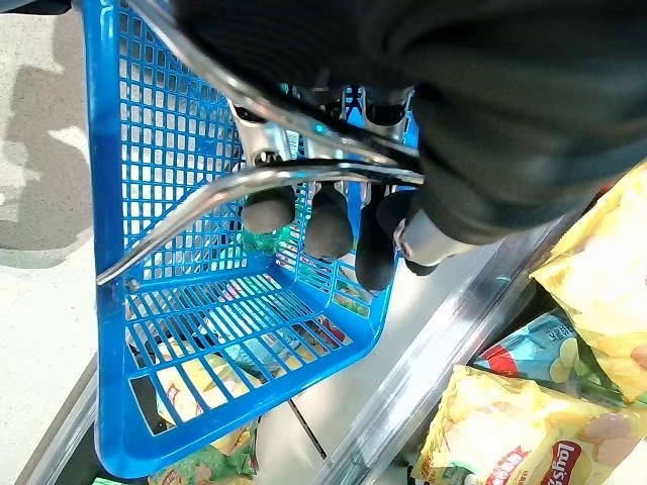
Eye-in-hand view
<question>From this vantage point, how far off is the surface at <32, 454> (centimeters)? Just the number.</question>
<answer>68.7</answer>
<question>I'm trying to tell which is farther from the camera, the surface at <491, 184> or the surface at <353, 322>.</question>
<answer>surface at <353, 322></answer>
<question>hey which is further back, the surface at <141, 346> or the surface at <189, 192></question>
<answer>surface at <189, 192></answer>
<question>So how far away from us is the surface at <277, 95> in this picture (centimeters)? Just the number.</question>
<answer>7.7</answer>
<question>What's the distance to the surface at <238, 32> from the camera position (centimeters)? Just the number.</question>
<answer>6.2</answer>
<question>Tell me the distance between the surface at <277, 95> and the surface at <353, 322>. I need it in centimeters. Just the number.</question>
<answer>31.9</answer>
